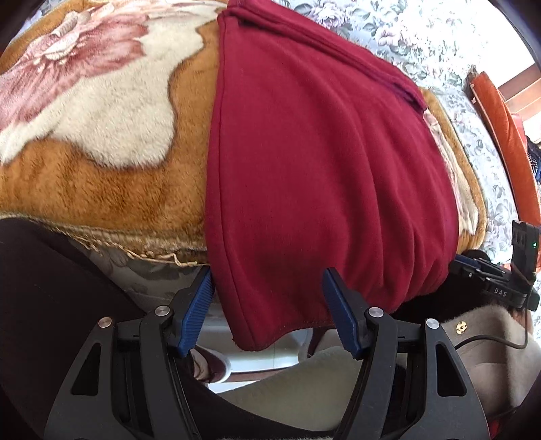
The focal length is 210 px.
Determine whether the point at x=275, y=305 is located at a distance greater than 200mm from the camera.
[1] Yes
[2] No
Answer:
2
What is the distance between the camera and the point at x=431, y=209?
[1] 183mm
[2] 87mm
[3] 266mm
[4] 126mm
Answer:
1
From the camera, how far is the point at x=269, y=156?
[1] 73mm
[2] 123mm
Answer:
2
Tell me: the point at x=371, y=236 or the point at x=124, y=122, which is nearer the camera?
[1] the point at x=124, y=122
[2] the point at x=371, y=236
Answer:
1
200mm — is the point at x=326, y=219 closer than that to the camera?
[1] No
[2] Yes
Answer:
2
How much distance lies between the point at x=371, y=236 and the point at x=275, y=305, point to point?
[1] 55mm
[2] 180mm
[3] 82mm
[4] 121mm
Answer:
3
what is distance of the point at x=250, y=197 to the camera
[1] 115mm
[2] 223mm
Answer:
1
